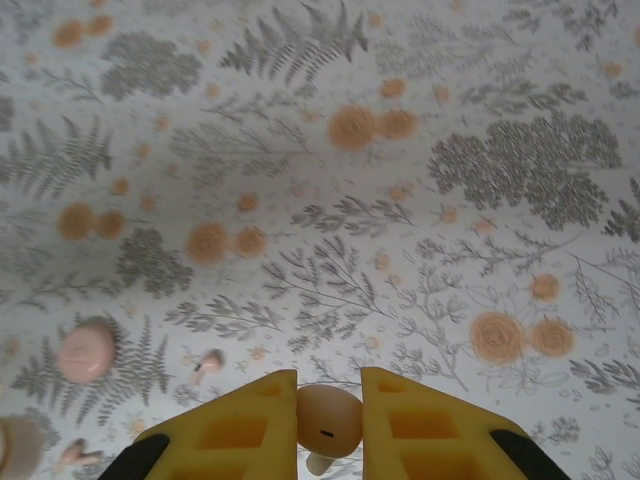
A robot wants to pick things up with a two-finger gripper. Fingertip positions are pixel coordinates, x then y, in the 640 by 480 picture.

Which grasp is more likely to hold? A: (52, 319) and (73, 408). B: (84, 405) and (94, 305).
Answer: B

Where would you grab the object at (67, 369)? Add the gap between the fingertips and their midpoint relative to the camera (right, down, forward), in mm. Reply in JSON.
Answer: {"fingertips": [[89, 394], [96, 316]], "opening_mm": 68, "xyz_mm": [-207, 103, 348]}

